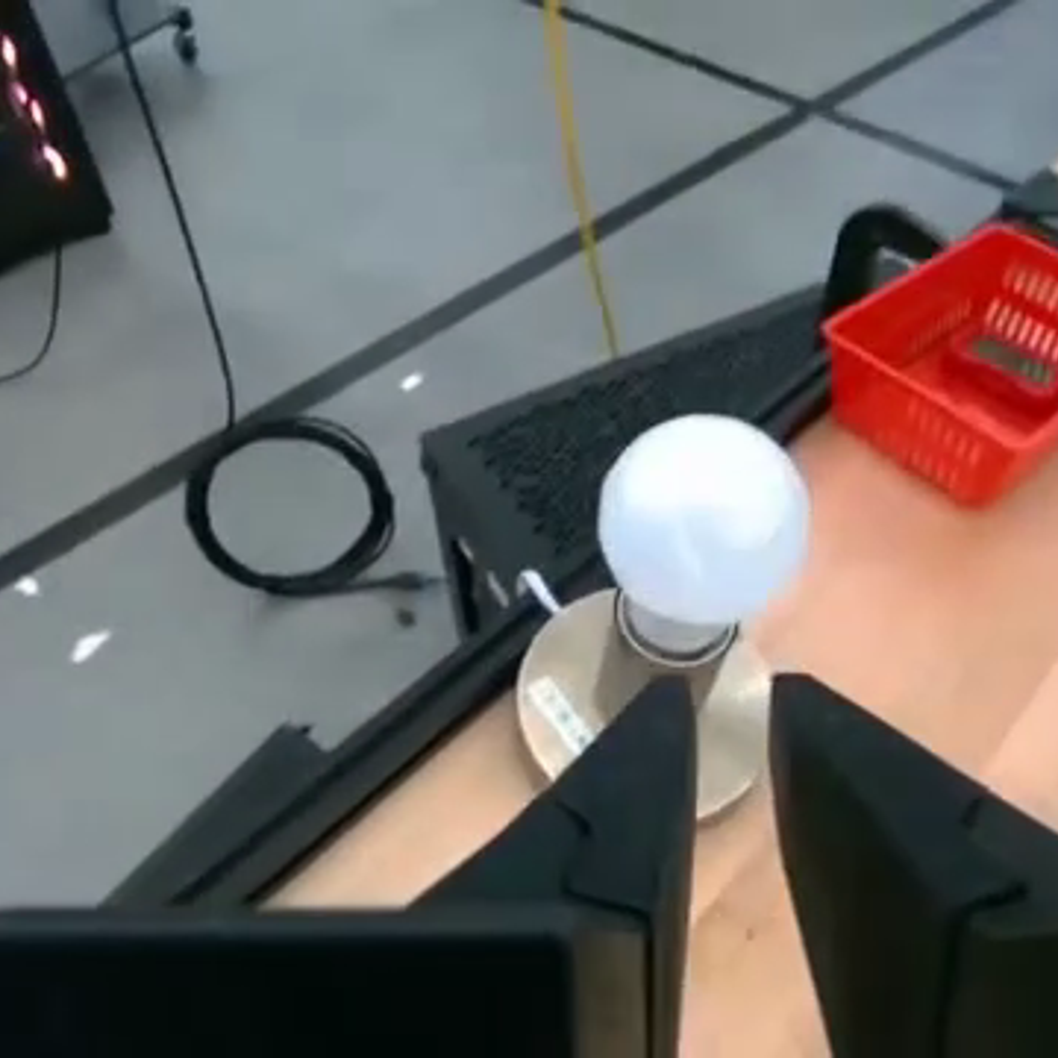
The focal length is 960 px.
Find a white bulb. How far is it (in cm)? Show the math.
Location: (700, 489)
Opposite edges: (702, 415), (702, 624)
Apparent size = 624 - 415 = 209 px
True size ≈ 5.6 cm
Distance = focal length · true size / apparent size = 960 · 5.6 / 209 = 25.7 cm
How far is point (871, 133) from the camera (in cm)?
257.7
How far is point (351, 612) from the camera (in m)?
1.465
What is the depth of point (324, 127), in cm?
245.0
